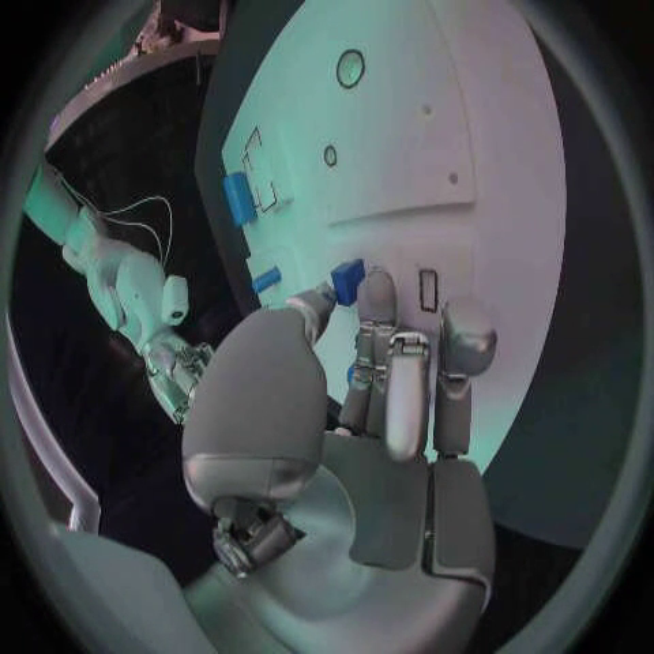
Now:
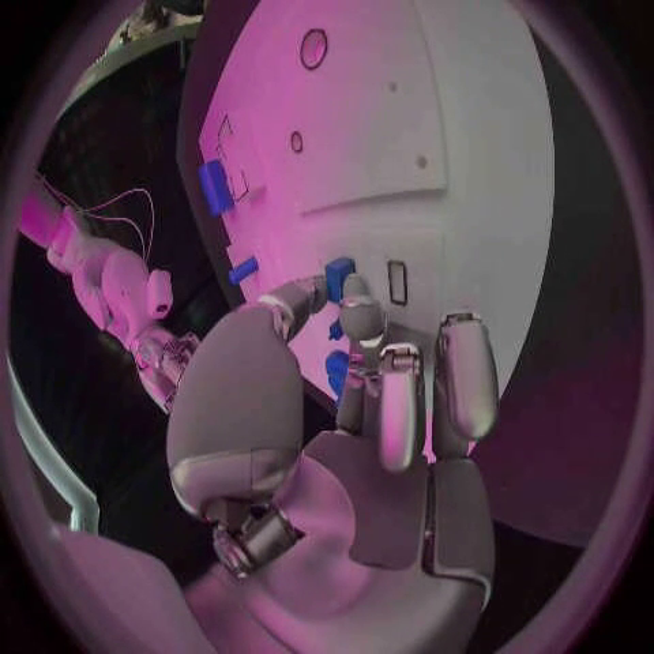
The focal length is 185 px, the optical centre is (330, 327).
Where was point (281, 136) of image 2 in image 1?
[314, 150]
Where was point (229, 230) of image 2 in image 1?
[250, 242]
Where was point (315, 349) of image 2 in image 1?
[337, 359]
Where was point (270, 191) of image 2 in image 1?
[299, 203]
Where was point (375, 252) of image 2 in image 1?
[406, 261]
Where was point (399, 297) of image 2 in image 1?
[429, 304]
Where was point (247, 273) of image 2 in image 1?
[268, 284]
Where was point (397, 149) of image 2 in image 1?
[430, 166]
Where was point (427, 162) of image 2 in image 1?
[457, 179]
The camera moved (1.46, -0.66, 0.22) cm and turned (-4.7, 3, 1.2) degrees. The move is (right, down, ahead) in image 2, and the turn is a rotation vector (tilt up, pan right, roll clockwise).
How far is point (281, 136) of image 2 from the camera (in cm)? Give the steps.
Match in image 1: (314, 150)
Lens distortion: too large to triangulate
Estimated depth ≈ 10.6 cm
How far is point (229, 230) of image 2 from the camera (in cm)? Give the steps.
Match in image 1: (250, 242)
Lens distortion: too large to triangulate
Estimated depth ≈ 26.2 cm
